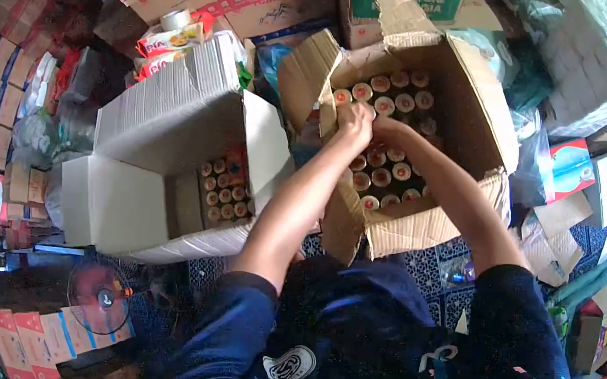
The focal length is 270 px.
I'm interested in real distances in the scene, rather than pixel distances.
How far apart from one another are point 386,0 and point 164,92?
55.0 centimetres

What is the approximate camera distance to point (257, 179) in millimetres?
471

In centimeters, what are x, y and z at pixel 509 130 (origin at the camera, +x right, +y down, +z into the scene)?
(43.9, -11.7, 44.4)

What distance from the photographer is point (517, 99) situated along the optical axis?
0.82 meters

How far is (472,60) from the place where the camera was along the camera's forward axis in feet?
1.45

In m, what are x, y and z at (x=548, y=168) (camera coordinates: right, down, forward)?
(1.216, -0.068, 0.927)

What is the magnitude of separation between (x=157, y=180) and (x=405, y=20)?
3.019ft

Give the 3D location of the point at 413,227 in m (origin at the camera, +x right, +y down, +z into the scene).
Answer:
(0.188, 0.068, 0.437)

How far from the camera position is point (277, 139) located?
0.55 m

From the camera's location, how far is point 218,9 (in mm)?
707

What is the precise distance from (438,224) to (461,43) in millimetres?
391

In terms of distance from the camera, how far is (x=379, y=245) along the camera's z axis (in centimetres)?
46.5

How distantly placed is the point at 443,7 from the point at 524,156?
0.90 m

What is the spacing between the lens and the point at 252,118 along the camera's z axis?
0.50 metres

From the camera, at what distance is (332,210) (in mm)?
468

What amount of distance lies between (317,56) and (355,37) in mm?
469

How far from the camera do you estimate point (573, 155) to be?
80.2 centimetres
